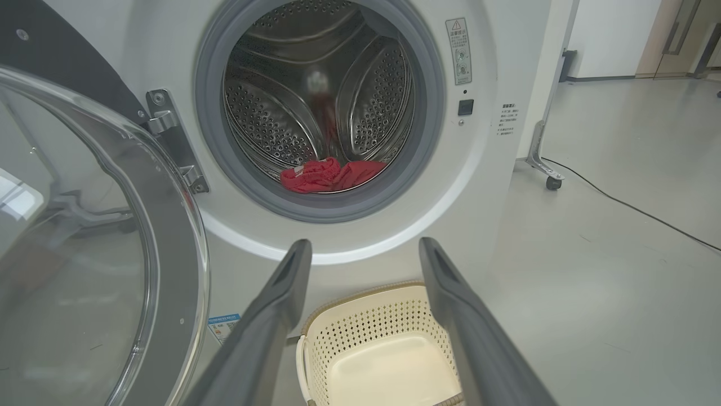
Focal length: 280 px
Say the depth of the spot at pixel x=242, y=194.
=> It's about 40 cm away.
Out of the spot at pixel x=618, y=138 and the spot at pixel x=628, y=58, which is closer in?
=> The spot at pixel x=618, y=138, it seems.
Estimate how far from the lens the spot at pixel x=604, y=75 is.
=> Maybe 288 cm.
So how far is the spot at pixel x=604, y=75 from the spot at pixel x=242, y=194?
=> Best guess: 395 cm.
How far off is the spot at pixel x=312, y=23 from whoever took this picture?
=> That's 54 cm.
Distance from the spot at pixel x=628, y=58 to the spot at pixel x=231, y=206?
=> About 410 cm, straight-line.
